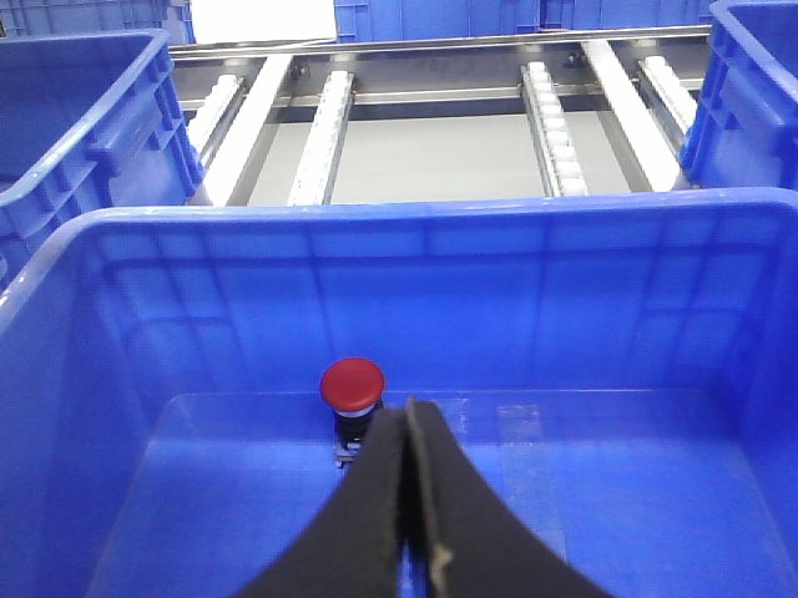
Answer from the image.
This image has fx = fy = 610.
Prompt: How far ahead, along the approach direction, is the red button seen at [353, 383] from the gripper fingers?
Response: ~22.7 cm

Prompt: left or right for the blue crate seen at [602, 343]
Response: right

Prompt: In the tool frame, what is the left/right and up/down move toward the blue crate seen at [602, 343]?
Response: 13.4 cm to the right and 11.0 cm down

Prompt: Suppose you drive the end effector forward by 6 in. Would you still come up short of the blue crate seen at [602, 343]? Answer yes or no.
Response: yes

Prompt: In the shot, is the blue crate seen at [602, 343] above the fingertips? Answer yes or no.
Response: yes

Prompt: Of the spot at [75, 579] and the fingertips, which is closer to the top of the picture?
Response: the fingertips

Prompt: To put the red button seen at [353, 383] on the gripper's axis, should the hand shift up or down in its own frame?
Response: down

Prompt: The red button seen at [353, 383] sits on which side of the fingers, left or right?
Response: left

